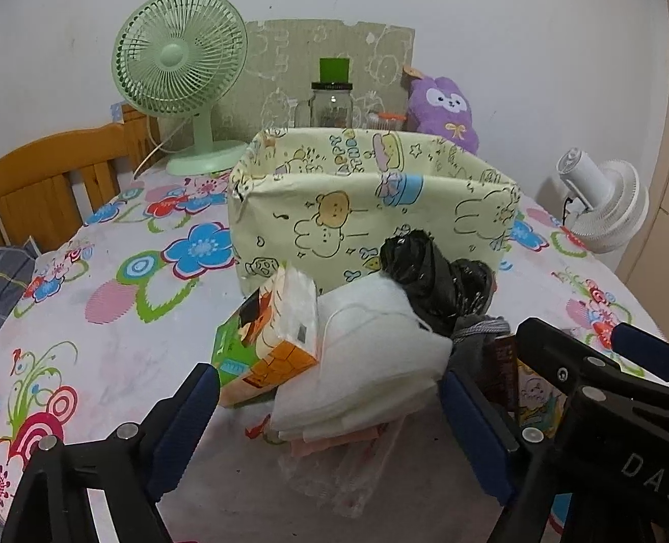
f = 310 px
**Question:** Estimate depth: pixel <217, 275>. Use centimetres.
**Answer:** Roughly 25.2 cm.

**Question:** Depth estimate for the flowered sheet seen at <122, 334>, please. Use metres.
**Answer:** Maybe 0.193 m.

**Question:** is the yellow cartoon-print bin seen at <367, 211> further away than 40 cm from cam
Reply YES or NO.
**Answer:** NO.

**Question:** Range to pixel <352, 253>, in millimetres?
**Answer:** About 199 mm from the camera.

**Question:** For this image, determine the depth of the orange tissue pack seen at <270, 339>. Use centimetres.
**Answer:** Close to 12.5 cm.

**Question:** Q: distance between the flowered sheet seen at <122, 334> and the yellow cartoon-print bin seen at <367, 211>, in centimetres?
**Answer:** About 19.6 cm apart.

